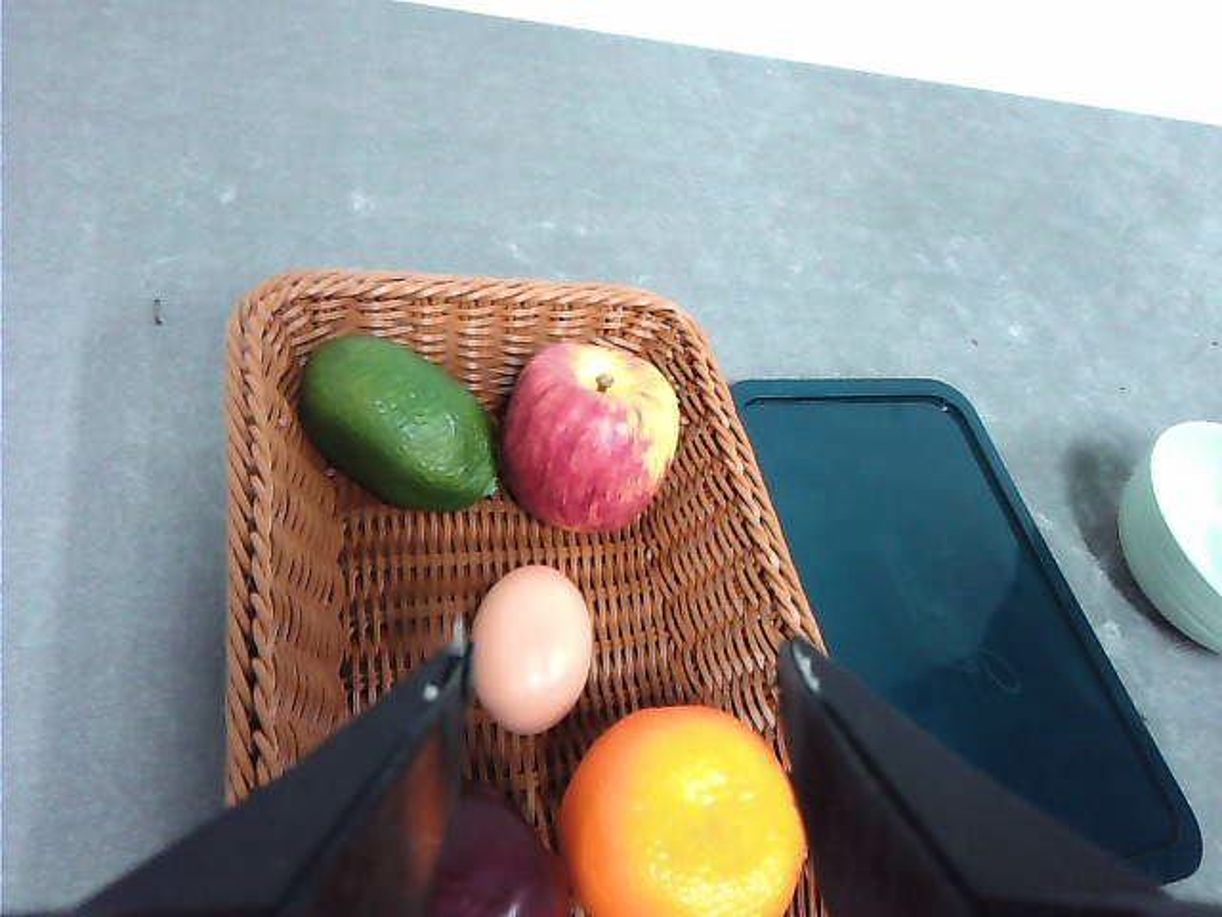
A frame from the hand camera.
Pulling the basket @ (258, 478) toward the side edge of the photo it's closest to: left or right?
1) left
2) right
1
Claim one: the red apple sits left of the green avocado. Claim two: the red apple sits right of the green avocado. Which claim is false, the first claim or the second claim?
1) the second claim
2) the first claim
2
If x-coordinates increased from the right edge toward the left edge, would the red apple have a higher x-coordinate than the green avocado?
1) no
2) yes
1
